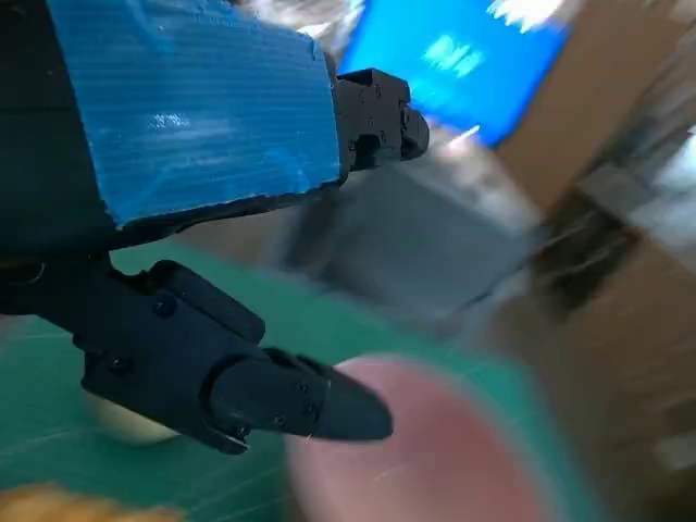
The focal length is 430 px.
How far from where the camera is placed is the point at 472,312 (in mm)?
1126

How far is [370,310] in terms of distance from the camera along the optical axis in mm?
1240

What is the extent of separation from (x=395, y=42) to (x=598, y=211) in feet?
8.03

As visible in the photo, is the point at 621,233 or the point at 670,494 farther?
the point at 621,233

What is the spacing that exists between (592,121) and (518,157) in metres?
0.69

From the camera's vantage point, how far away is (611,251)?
8.782ft

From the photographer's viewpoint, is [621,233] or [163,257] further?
[621,233]

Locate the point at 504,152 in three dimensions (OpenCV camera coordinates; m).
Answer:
(1.591, -1.121, 4.297)

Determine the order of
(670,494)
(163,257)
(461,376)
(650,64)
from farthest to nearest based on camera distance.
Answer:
1. (650,64)
2. (670,494)
3. (461,376)
4. (163,257)

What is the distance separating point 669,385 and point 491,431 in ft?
6.97

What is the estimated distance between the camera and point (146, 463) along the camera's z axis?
0.30m

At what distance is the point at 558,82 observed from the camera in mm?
3961

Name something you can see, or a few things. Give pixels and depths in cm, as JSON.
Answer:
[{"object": "blurred bowl", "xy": [435, 458], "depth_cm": 37.5}]

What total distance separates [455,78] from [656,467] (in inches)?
65.17

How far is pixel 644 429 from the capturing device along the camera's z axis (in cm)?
180.6

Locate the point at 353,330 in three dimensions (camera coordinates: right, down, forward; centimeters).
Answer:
(1.0, 8.7, 56.4)

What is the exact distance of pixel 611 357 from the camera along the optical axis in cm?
227.2

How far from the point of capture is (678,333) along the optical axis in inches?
79.11
